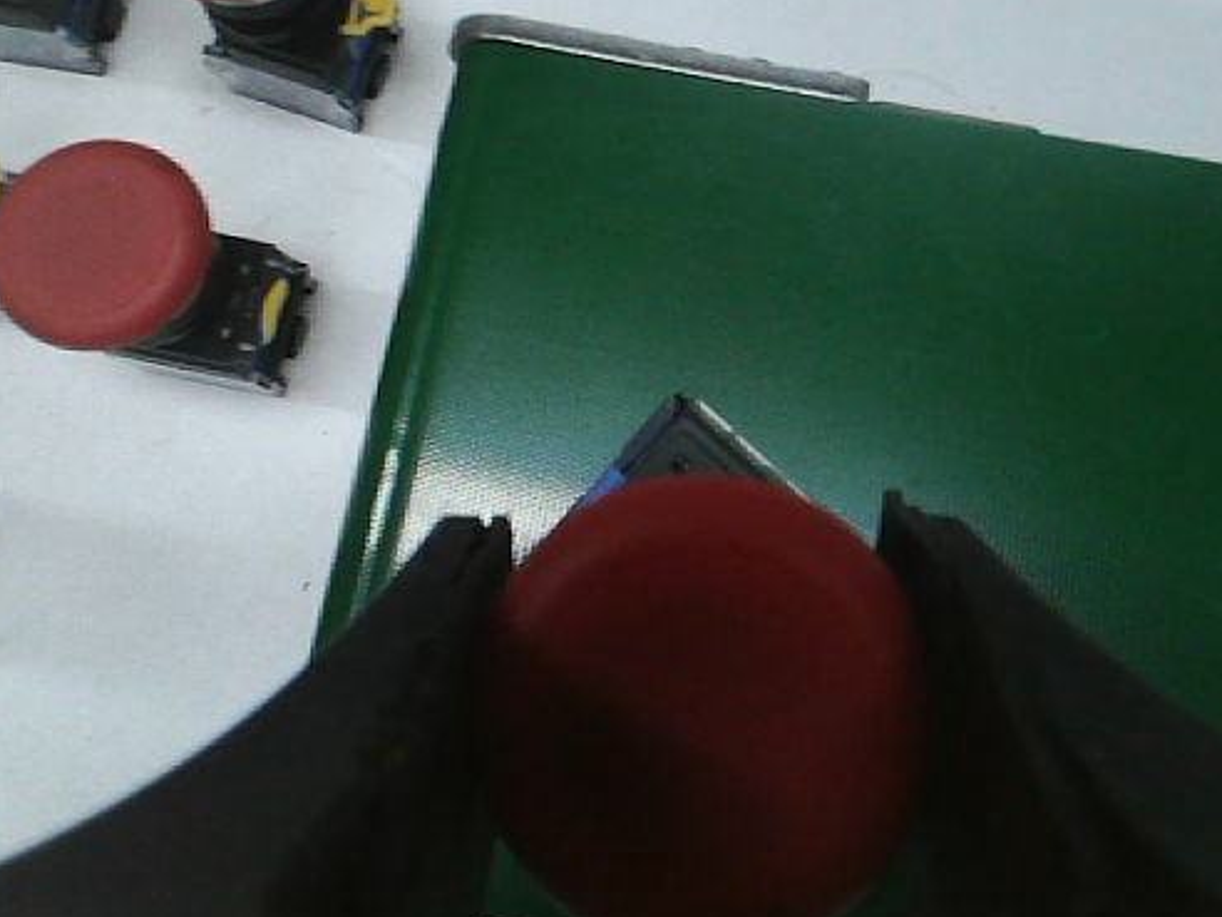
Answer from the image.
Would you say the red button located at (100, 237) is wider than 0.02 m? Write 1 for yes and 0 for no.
1

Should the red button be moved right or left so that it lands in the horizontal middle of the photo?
Right.

